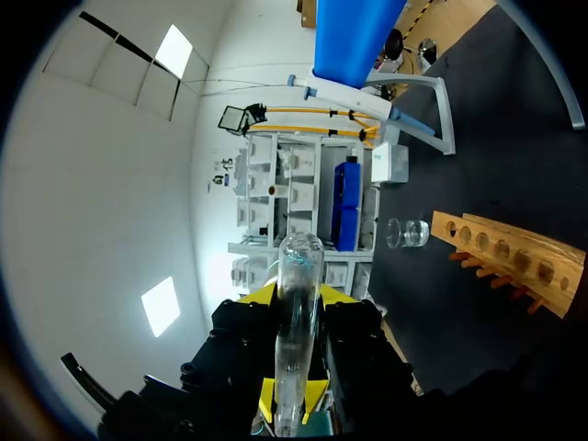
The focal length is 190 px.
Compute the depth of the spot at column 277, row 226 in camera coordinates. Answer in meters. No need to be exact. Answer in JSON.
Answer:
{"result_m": 2.3}
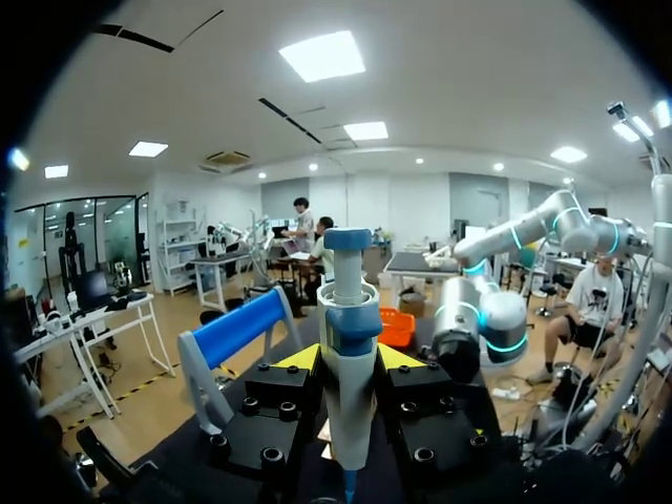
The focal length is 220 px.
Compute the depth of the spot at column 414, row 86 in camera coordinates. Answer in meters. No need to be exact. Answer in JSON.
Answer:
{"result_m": 1.7}
